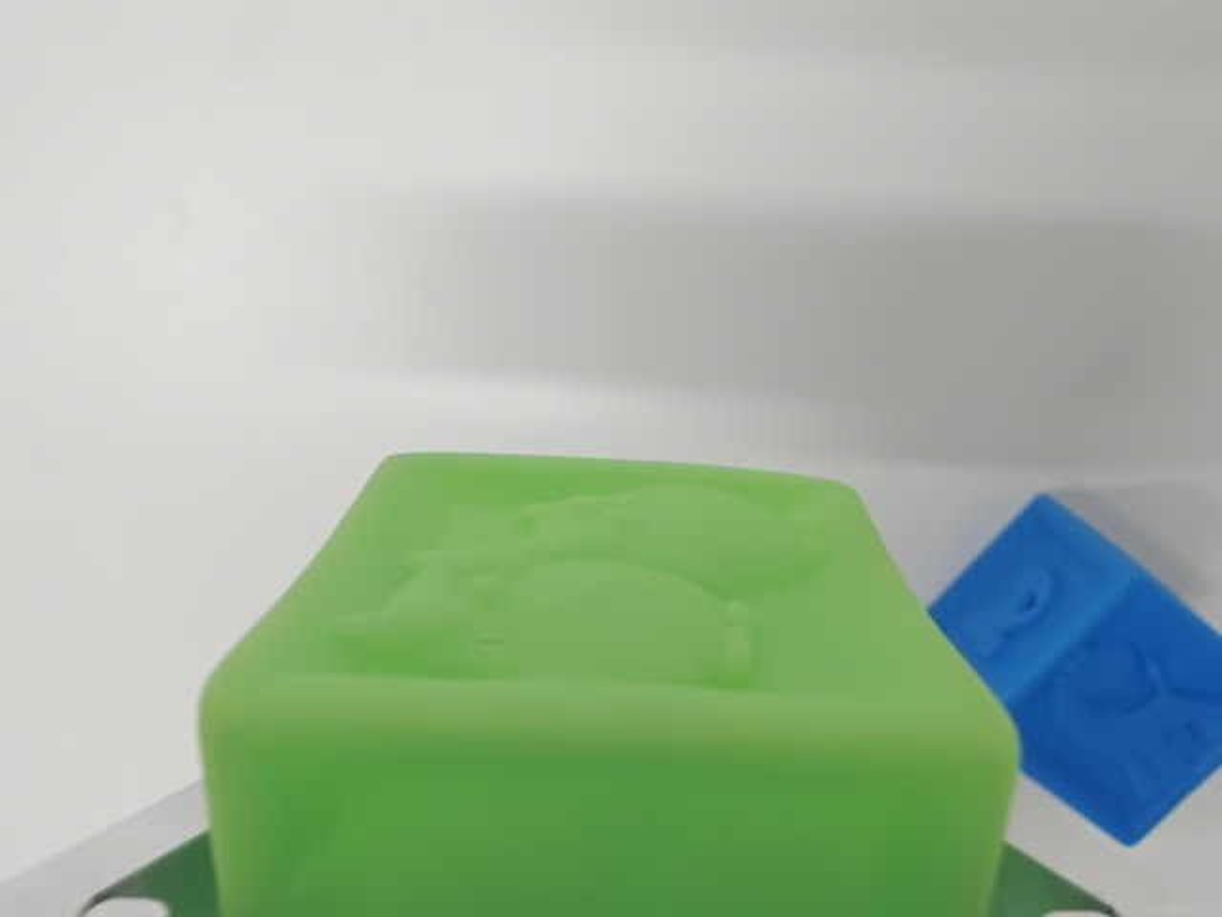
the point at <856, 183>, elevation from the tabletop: 0.0 cm
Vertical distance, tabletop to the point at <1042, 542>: 1.7 cm
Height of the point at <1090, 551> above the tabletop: 3.5 cm
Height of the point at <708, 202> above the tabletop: 0.0 cm
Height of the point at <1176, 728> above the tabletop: 5.0 cm
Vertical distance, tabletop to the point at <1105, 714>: 5.0 cm
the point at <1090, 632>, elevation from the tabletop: 5.1 cm
